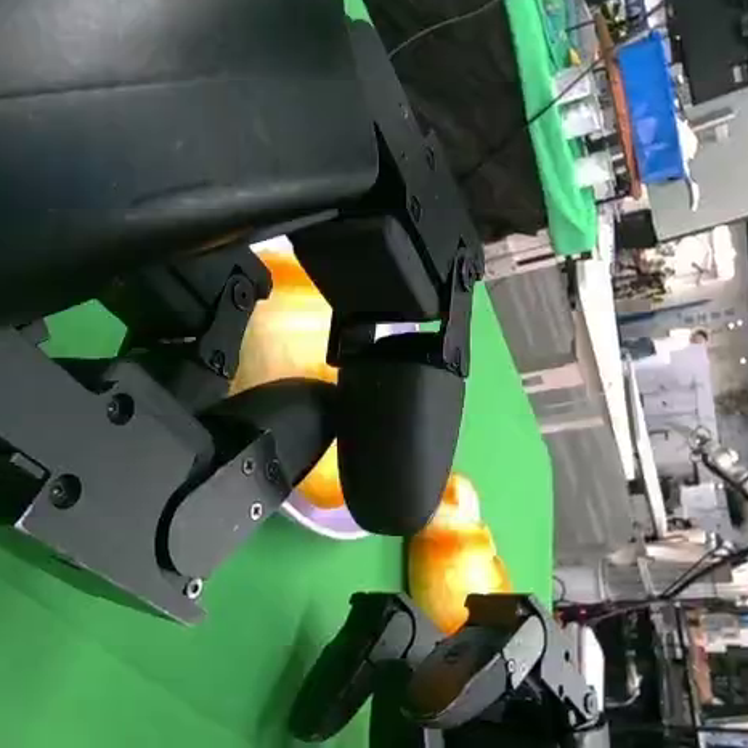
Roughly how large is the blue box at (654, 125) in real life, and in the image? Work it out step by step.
True size: about 24.2 cm
Edges: (640, 38), (664, 182)
Size in pixels = sqrt((664 - 640)^2 + (182 - 38)^2) = 146 px
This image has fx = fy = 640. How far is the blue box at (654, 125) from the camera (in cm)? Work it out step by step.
Depth = focal length * true size / size in pixels = 640 * 24.2 / 146 = 106.1 cm
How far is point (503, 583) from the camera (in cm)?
38.1
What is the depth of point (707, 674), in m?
2.838
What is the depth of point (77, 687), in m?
0.164
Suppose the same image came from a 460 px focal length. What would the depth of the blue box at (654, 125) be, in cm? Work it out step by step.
Depth = focal length * true size / size in pixels = 460 * 24.2 / 146 = 76.2 cm
